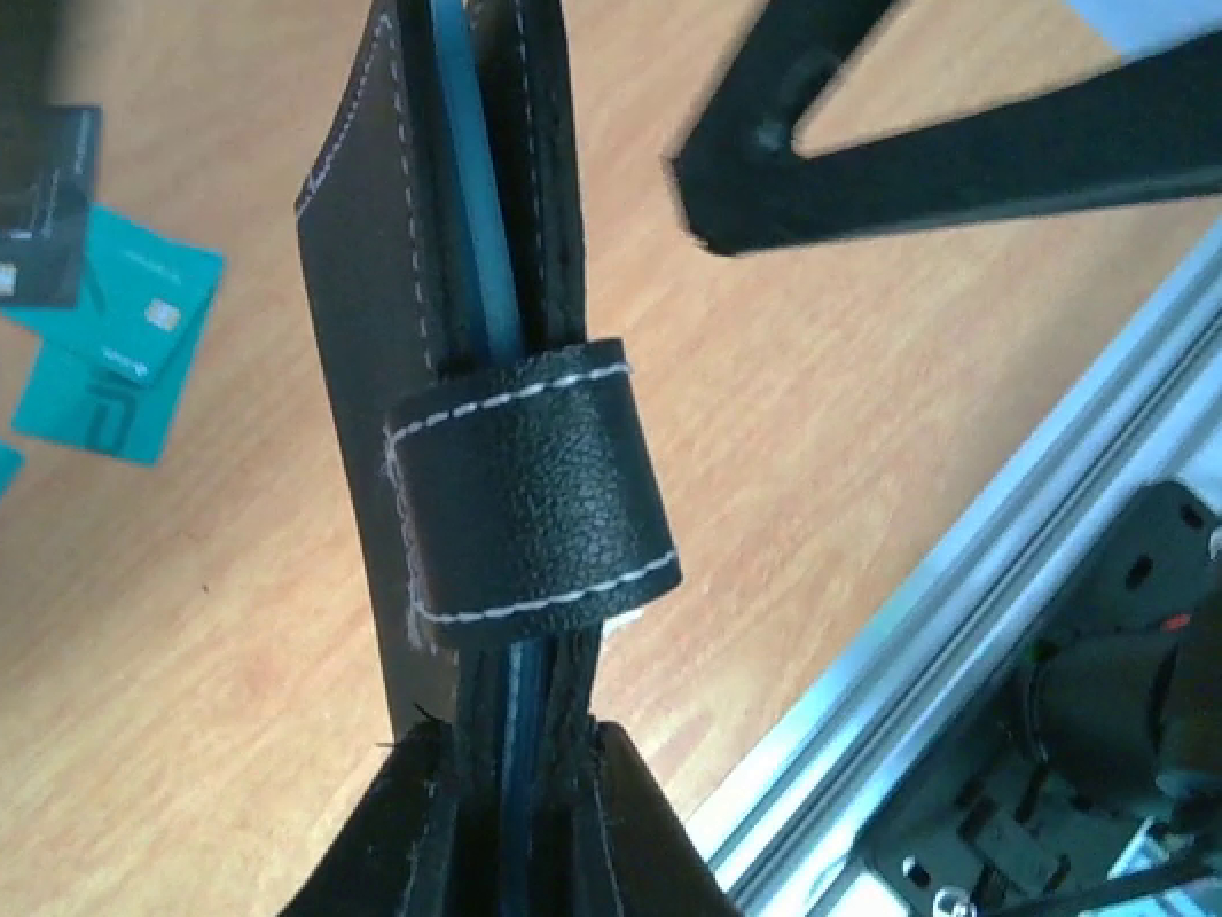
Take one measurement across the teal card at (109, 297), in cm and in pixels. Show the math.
Physical size ≈ 5.3 cm
Endpoints: (83, 355), (142, 228)
Size in pixels = √((142 - 83)² + (355 - 228)²) = 140 px
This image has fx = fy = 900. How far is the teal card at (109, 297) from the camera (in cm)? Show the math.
Distance from the camera = focal length × physical size / size in pixels = 900 × 5.3 / 140 = 34.1 cm
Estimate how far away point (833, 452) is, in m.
0.350
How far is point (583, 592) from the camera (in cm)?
7.0
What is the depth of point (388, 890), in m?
0.060
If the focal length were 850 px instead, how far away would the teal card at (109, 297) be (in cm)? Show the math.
Distance from the camera = focal length × physical size / size in pixels = 850 × 5.3 / 140 = 32.2 cm
